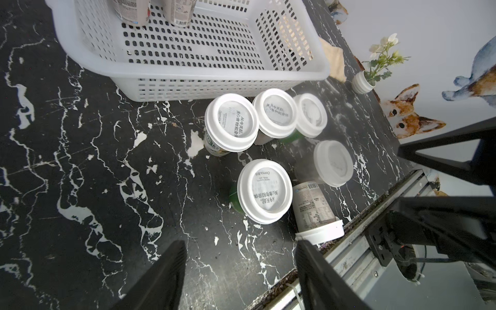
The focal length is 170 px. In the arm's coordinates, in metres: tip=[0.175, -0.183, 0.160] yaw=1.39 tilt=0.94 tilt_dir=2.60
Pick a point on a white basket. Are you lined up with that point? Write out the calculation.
White basket: pixel (248, 47)
Spot straight below the gripper: (190, 236)
Error right in the image ≈ 0.085 m
Error up in the image ≈ 0.348 m
Image right, in the arm's axes = (cos(yaw), sin(yaw)) = (cos(1.39), sin(1.39)) = (0.180, 0.984)
Image up, in the arm's axes = (-sin(yaw), cos(yaw)) = (-0.984, 0.180)
Move = error right * image right + error up * image up = 0.085 * (0.180, 0.984) + 0.348 * (-0.984, 0.180) = (-0.327, 0.146) m
Goal = tip + move = (0.175, -0.183) + (-0.327, 0.146) = (-0.152, -0.037) m
Length of the move = sqrt((-0.327)^2 + 0.146^2) = 0.358 m
Lined up (within 0.02 m)? 0.358 >= 0.02, so no
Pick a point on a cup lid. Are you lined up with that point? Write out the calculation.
Cup lid: pixel (333, 160)
Spot straight below the gripper: (190, 236)
Error right in the image ≈ 0.201 m
Error up in the image ≈ 0.103 m
Image right, in the arm's axes = (cos(yaw), sin(yaw)) = (cos(1.39), sin(1.39)) = (0.180, 0.984)
Image up, in the arm's axes = (-sin(yaw), cos(yaw)) = (-0.984, 0.180)
Move = error right * image right + error up * image up = 0.201 * (0.180, 0.984) + 0.103 * (-0.984, 0.180) = (-0.065, 0.216) m
Goal = tip + move = (0.175, -0.183) + (-0.065, 0.216) = (0.110, 0.033) m
Length of the move = sqrt((-0.065)^2 + 0.216^2) = 0.226 m
Lined up (within 0.02 m)? 0.226 >= 0.02, so no
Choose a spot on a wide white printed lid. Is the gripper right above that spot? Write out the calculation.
Wide white printed lid: pixel (231, 117)
Spot straight below the gripper: (190, 236)
Error right in the image ≈ 0.024 m
Error up in the image ≈ 0.131 m
Image right, in the arm's axes = (cos(yaw), sin(yaw)) = (cos(1.39), sin(1.39)) = (0.180, 0.984)
Image up, in the arm's axes = (-sin(yaw), cos(yaw)) = (-0.984, 0.180)
Move = error right * image right + error up * image up = 0.024 * (0.180, 0.984) + 0.131 * (-0.984, 0.180) = (-0.125, 0.047) m
Goal = tip + move = (0.175, -0.183) + (-0.125, 0.047) = (0.050, -0.136) m
Length of the move = sqrt((-0.125)^2 + 0.047^2) = 0.134 m
Lined up (within 0.02 m)? 0.134 >= 0.02, so no
